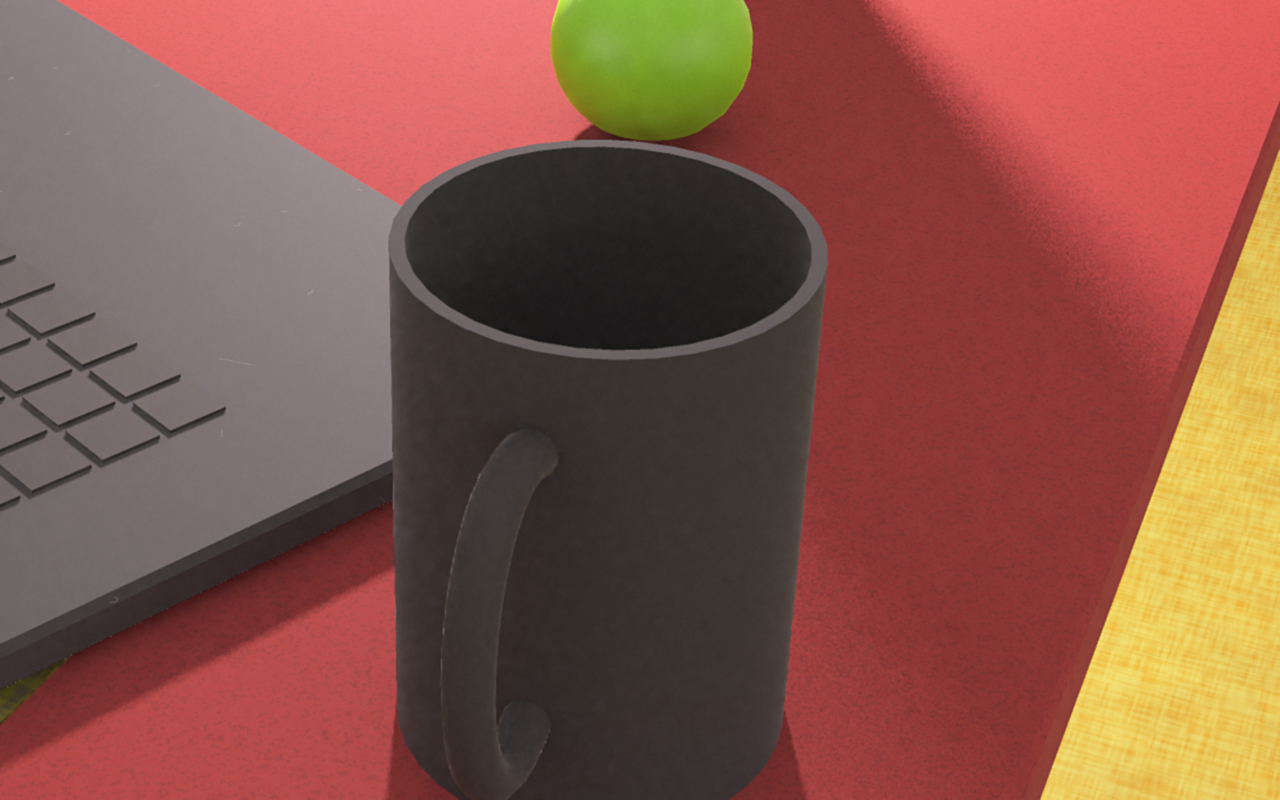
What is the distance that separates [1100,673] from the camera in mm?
1499

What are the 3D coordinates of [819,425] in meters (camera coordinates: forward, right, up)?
(0.616, 0.046, -0.007)

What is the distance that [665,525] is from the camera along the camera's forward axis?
447mm

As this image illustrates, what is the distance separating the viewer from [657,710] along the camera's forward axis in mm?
472

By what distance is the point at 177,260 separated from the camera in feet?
2.12

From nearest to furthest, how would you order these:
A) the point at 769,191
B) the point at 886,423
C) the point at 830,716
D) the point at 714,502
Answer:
the point at 714,502 < the point at 769,191 < the point at 830,716 < the point at 886,423

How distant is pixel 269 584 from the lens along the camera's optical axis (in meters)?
0.55

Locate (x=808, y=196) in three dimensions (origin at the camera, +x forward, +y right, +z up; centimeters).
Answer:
(71.7, 5.0, 6.0)

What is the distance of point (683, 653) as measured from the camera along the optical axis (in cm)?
46.7

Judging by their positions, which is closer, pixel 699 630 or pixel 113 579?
pixel 699 630

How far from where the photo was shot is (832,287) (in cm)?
67.3

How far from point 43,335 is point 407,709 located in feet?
0.56

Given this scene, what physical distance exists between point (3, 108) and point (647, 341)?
284 millimetres

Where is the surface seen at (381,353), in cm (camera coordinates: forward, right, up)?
(61.1, -6.5, 1.2)

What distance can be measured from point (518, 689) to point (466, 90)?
13.20 inches

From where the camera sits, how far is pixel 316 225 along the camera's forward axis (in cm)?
66.4

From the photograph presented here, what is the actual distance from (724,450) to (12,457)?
7.98 inches

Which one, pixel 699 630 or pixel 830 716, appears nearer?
pixel 699 630

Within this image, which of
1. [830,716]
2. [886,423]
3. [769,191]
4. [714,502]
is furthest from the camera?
[886,423]

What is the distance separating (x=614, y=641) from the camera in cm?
46.1

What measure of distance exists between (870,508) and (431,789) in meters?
0.14

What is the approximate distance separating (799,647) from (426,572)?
106 millimetres
